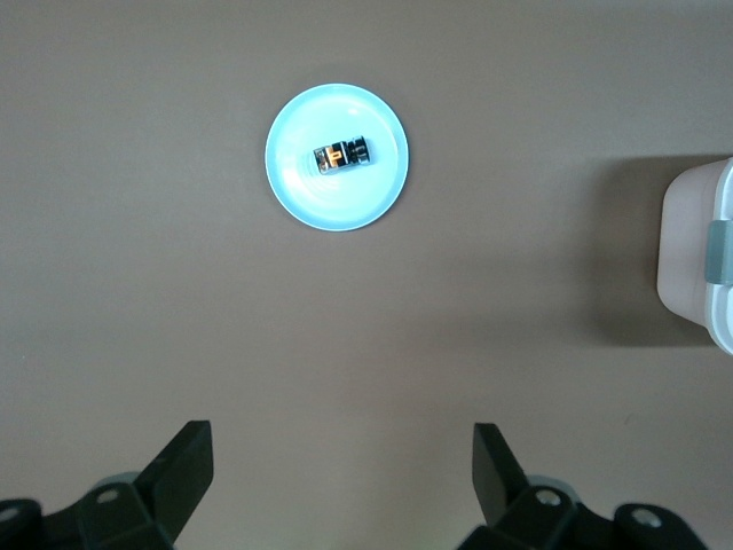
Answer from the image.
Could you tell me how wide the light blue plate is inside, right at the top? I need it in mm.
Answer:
170 mm
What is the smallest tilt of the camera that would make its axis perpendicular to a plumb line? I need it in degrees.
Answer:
82 degrees
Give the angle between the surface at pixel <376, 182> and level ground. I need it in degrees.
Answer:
5 degrees
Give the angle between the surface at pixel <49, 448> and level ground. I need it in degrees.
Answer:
0 degrees
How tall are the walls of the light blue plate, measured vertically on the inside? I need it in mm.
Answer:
10 mm
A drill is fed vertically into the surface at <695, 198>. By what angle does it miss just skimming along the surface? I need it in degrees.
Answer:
9 degrees
